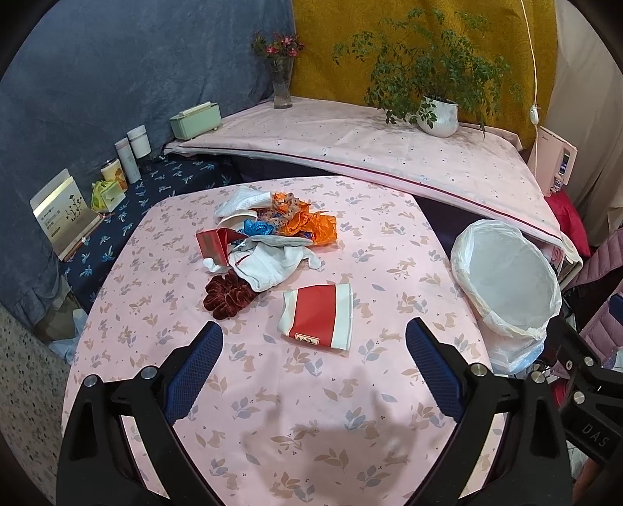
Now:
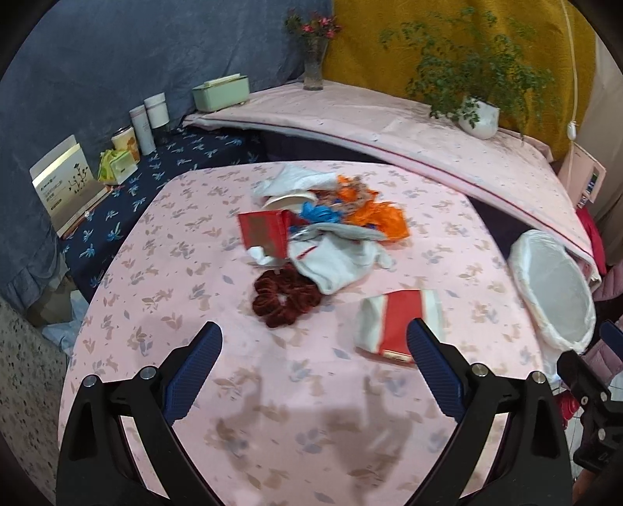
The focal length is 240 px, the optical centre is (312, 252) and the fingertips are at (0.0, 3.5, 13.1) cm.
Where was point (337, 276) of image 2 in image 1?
[266, 277]
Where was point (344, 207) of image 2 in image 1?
[278, 220]
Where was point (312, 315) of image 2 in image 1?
[250, 309]
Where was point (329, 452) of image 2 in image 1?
[256, 418]
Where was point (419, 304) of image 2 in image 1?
[331, 296]
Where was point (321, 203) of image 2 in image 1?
[261, 219]
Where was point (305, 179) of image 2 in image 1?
[246, 200]
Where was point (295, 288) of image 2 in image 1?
[234, 288]
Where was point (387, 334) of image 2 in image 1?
[297, 321]
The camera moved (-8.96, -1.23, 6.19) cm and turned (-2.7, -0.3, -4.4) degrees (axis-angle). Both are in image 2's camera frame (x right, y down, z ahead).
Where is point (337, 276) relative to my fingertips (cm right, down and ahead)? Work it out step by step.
In image 1: (266, 277)
Lens distortion: small
Without the rotation = (266, 277) rotated by (2.7, 0.3, 4.4) degrees = (266, 262)
Shift in x = 266 - 337 = -71 px
Pixels from centre = 266 - 312 = -46 px
Depth = (focal length * move right - pixels from centre * move ahead) / shift = (240 * (-8.96) - (-46) * 6.19) / (-71) = (-2150.4 - (-284.74)) / (-71) = -1865.66 / (-71) = 26.3 cm
Right of the camera = (x - centre x) * depth / focal length = (337 - 312) * 26.3 / 240 = 2.7 cm
Down from the camera = (y - centre y) * depth / focal length = (276 - 252) * 26.3 / 240 = 2.6 cm
From the fingertips = (right, down, depth) - fingertips = (2.7, 2.6, 26.3) - (0.0, 3.5, 13.1) = (2.7, -0.9, 13.2) cm
Between the fingers? no
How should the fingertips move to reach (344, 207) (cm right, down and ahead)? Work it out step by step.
In image 1: (278, 220)
Lens distortion: small
Without the rotation = (278, 220) rotated by (2.7, 0.3, 4.4) degrees = (282, 206)
Shift in x = 282 - 344 = -62 px
Pixels from centre = 282 - 312 = -30 px
Depth = (focal length * move right - pixels from centre * move ahead) / shift = (240 * (-8.96) - (-30) * 6.19) / (-62) = (-2150.4 - (-185.7)) / (-62) = -1964.7 / (-62) = 31.7 cm
Right of the camera ≈ 4.3 cm
Down from the camera ≈ -6.1 cm
From the fingertips = (right, down, depth) - fingertips = (4.3, -6.1, 31.7) - (0.0, 3.5, 13.1) = (4.3, -9.6, 18.6) cm
Between the fingers? no
